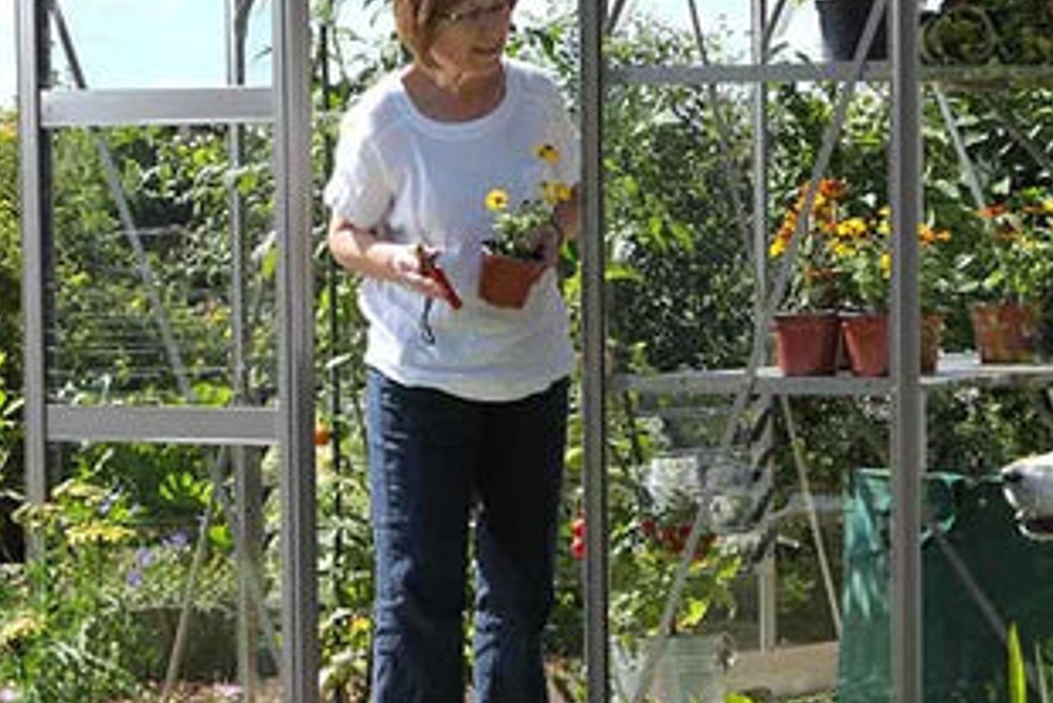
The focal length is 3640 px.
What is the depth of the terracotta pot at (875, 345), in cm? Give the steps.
Opposite edges: (840, 345), (941, 338)
True size ≈ 24.8 cm
Size in pixels = √((941 - 840)² + (345 - 338)²) = 101 px
Distance from the camera = focal length × true size / size in pixels = 3640 × 24.8 / 101 = 893.8 cm
